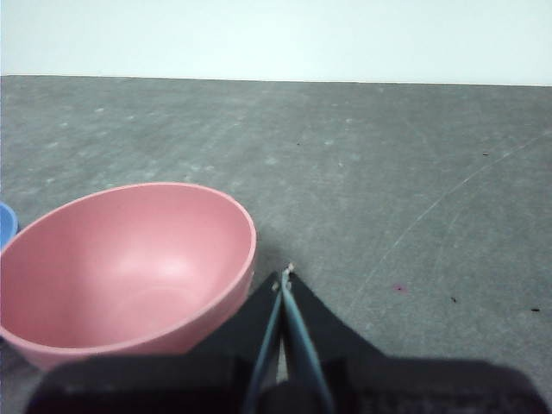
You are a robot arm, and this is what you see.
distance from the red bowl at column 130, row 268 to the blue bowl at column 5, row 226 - 0.092 m
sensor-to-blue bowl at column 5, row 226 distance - 0.282 m
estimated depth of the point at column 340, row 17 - 0.679 m
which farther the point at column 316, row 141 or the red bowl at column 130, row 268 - the point at column 316, row 141
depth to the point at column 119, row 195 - 0.288 m
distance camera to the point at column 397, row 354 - 0.245 m
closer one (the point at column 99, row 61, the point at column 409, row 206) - the point at column 409, row 206
